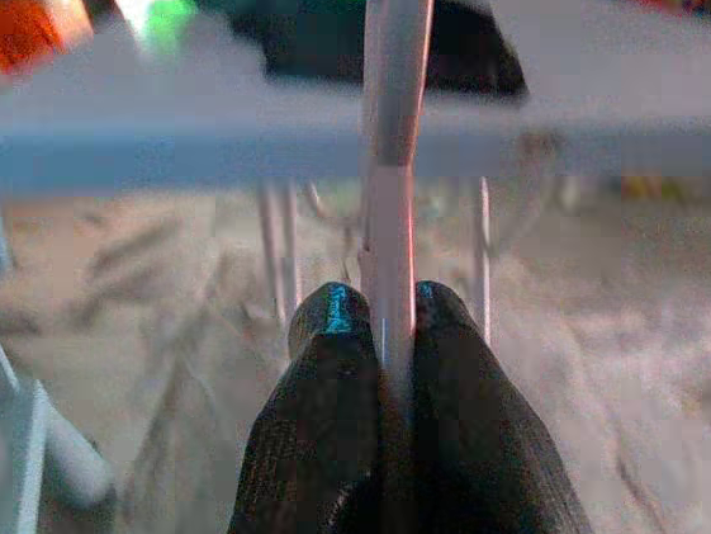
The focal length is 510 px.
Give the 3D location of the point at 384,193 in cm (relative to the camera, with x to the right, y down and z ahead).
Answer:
(0.5, -1.2, 8.6)

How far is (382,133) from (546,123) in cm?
30.9

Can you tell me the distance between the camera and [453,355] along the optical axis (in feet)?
0.23

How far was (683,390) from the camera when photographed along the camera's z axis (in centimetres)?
108.8

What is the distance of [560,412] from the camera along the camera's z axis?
3.397 feet

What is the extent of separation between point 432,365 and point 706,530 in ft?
3.46

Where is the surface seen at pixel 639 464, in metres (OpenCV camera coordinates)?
(0.517, 0.361, 0.946)

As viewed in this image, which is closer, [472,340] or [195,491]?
[472,340]

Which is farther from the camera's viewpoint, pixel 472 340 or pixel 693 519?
pixel 693 519

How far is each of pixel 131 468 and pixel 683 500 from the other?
97.5 cm

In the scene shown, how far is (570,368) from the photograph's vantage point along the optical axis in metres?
1.14

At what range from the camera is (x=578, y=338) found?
1.21 m

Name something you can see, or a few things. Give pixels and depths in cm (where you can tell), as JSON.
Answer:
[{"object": "bar", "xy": [393, 165], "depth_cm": 8.6}, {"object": "pale hanger", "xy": [397, 113]}]

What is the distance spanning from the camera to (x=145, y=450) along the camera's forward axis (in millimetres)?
947

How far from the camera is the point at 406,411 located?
0.07 metres

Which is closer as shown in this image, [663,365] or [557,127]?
[557,127]

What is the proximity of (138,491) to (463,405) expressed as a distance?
98.8 centimetres

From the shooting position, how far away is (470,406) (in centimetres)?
6.2
